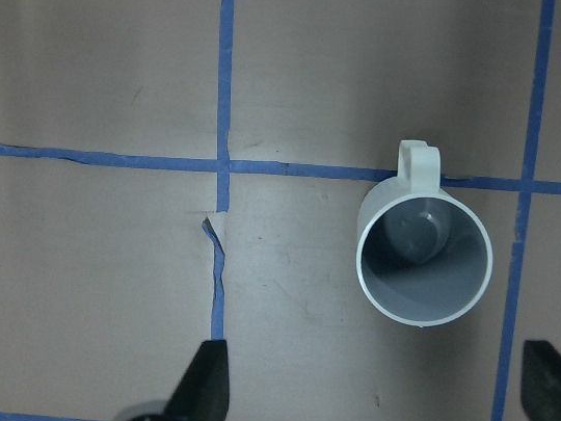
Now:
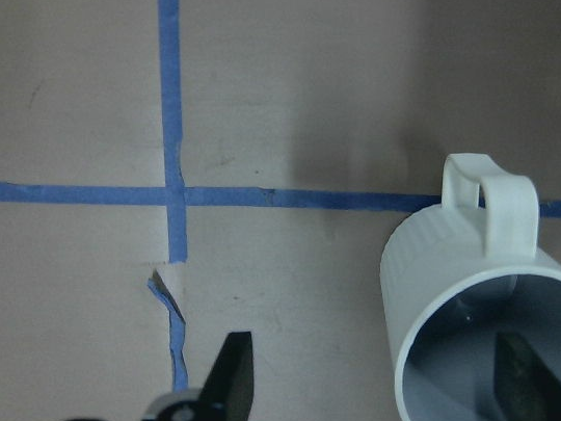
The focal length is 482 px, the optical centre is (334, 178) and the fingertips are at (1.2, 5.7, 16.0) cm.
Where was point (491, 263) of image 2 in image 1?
[411, 192]
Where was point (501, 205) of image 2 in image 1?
[418, 160]
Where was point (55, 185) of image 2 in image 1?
[145, 156]
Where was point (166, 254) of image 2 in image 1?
[215, 205]
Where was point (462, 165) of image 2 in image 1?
[405, 144]
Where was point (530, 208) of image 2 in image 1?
[435, 163]
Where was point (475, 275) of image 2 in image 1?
[400, 197]
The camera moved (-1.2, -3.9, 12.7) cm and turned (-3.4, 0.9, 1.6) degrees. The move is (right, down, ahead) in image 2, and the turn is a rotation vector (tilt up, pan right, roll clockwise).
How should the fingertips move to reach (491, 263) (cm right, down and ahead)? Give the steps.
Same point in image 1: (411, 192)
Lens distortion: small
Without the rotation = (411, 192) rotated by (3.4, -0.9, -1.6) degrees = (403, 161)
Shift in y = 161 - 263 = -102 px
Pixels from centre = 161 - 178 = -17 px
Depth = (focal length × move down - pixels from centre × move ahead) / shift = (482 × (-3.9) - (-17) × 12.7) / (-102) = (-1879.8 - (-215.9)) / (-102) = -1663.9 / (-102) = 16.3 cm
Right of the camera = (x - centre x) × depth / focal length = (491 - 334) × 16.3 / 482 = 5.3 cm
Down from the camera = (y - centre y) × depth / focal length = (263 - 178) × 16.3 / 482 = 2.9 cm
Offset = (right, down, depth) - fingertips = (5.3, 2.9, 16.3) - (1.2, 5.7, 16.0) = (4.1, -2.8, 0.3) cm
Between the fingers? no
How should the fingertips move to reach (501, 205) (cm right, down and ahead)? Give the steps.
Same point in image 1: (418, 160)
Lens distortion: small
Without the rotation = (418, 160) rotated by (3.4, -0.9, -1.6) degrees = (410, 129)
Shift in x = 410 - 501 = -91 px
Pixels from centre = 410 - 334 = 76 px
Depth = (focal length × move right - pixels from centre × move ahead) / shift = (482 × (-1.2) - 76 × 12.7) / (-91) = (-578.4 - 965.2) / (-91) = -1543.6 / (-91) = 17.0 cm
Right of the camera = (x - centre x) × depth / focal length = (501 - 334) × 17.0 / 482 = 5.9 cm
Down from the camera = (y - centre y) × depth / focal length = (205 - 178) × 17.0 / 482 = 1.0 cm
Offset = (right, down, depth) - fingertips = (5.9, 1.0, 17.0) - (1.2, 5.7, 16.0) = (4.7, -4.7, 1.0) cm
Between the fingers? no
